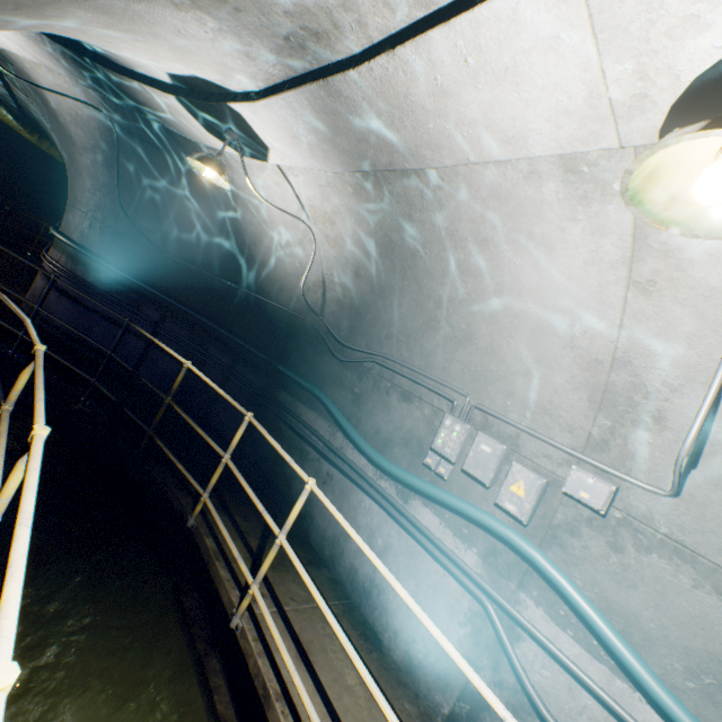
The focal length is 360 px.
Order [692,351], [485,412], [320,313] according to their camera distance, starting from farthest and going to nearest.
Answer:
[320,313] > [485,412] > [692,351]

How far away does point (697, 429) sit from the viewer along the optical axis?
2064 mm

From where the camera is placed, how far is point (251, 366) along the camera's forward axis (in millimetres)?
5867

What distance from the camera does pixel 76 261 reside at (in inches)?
264

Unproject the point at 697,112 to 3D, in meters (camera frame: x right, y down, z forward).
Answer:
(1.29, -0.96, 1.39)

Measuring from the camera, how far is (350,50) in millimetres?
2111

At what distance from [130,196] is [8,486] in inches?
240

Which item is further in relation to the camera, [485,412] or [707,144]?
[485,412]

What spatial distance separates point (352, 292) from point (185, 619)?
3954 mm

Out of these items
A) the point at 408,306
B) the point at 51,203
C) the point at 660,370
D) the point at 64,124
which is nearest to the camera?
the point at 660,370

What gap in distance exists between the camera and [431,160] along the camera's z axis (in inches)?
99.0

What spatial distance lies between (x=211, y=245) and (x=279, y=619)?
5454mm

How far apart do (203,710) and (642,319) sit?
14.6 feet

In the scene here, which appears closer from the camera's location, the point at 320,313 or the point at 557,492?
the point at 557,492

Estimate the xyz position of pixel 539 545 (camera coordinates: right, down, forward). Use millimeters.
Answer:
(1440, 1485, 2906)

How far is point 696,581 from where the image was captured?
7.38 feet

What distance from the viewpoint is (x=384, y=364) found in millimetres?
4375

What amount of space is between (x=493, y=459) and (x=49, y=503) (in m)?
5.09

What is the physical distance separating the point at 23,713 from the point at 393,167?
477 cm

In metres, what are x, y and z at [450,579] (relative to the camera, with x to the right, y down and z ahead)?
(0.82, 1.99, 3.29)

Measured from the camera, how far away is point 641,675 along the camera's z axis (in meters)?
2.19

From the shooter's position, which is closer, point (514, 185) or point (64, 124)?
point (514, 185)

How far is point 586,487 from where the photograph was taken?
2.64 meters
